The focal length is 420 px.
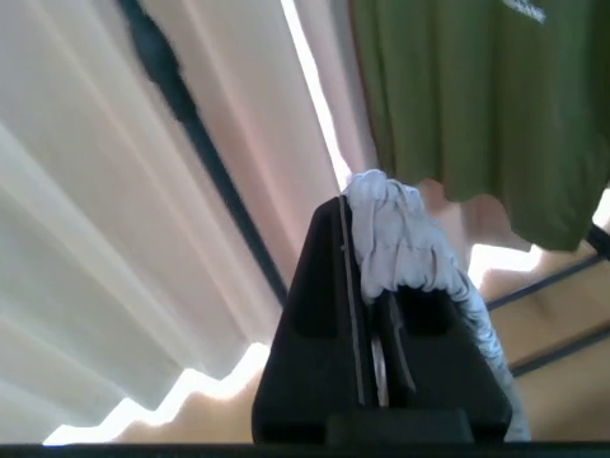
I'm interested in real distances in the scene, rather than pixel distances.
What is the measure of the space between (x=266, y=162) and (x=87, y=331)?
0.486m

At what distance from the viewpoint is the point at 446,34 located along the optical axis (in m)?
0.491

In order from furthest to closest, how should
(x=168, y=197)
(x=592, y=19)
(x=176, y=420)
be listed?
(x=176, y=420), (x=168, y=197), (x=592, y=19)

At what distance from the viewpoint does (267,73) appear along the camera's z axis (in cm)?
59.8

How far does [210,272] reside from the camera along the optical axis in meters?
0.887

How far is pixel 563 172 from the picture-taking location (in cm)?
49.1

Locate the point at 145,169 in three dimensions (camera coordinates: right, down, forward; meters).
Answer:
(-0.263, -0.098, 0.683)

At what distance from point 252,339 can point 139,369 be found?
279 mm

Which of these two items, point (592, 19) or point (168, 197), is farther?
point (168, 197)

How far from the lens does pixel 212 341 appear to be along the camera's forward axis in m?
0.987

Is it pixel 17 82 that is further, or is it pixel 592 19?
pixel 17 82

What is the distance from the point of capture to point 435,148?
652 mm

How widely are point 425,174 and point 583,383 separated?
0.575m

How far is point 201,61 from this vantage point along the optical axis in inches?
23.69

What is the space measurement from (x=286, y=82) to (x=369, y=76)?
4.84 inches

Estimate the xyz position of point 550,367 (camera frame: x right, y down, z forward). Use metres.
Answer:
(0.534, 0.300, 0.857)

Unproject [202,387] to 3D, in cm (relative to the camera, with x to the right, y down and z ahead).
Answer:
(-27.2, 42.0, 109.3)

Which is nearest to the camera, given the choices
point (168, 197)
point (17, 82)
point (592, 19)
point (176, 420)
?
point (592, 19)

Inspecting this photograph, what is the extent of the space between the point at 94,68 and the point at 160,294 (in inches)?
16.94

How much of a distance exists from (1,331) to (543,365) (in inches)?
41.90

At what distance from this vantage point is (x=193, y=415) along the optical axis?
1.050m

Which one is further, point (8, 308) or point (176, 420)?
point (176, 420)

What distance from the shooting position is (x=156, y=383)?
102.1 cm
